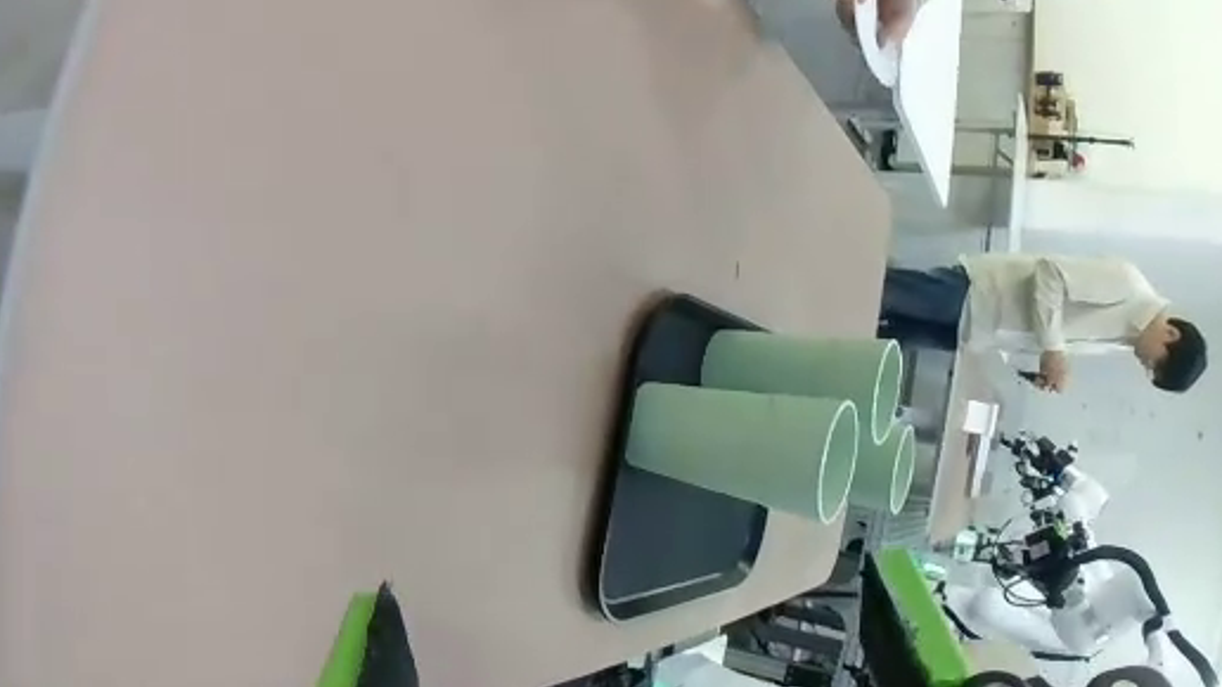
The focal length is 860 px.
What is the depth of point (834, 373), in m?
0.655
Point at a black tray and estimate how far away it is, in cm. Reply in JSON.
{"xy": [676, 543], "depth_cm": 72.8}
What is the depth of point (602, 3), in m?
0.556
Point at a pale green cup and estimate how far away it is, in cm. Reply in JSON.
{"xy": [780, 451], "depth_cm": 55.3}
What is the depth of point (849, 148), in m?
1.060
